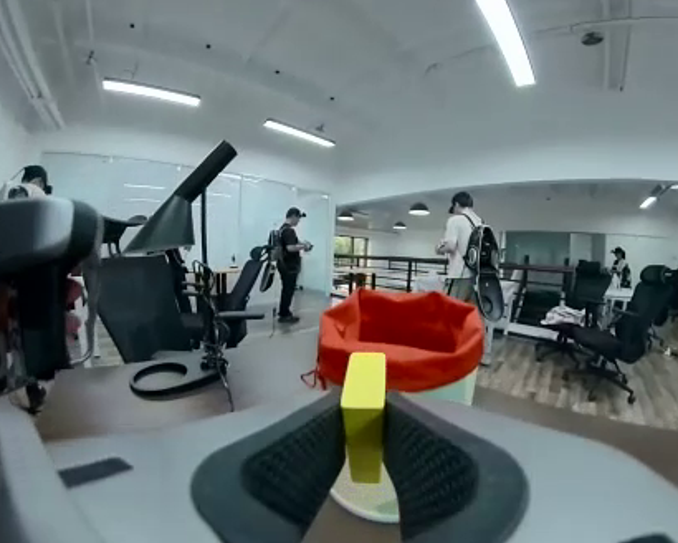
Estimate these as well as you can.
What's the distance from my viewpoint to the spot at <525, 391>?
A) 0.6 m B) 0.4 m C) 0.9 m D) 1.5 m
D
Find the depth of the container @ <399, 336>.
A) 0.7 m B) 0.3 m
B
Out of the spot at <276, 341> and the spot at <394, 249>, which is closer in?
A) the spot at <276, 341> B) the spot at <394, 249>
A
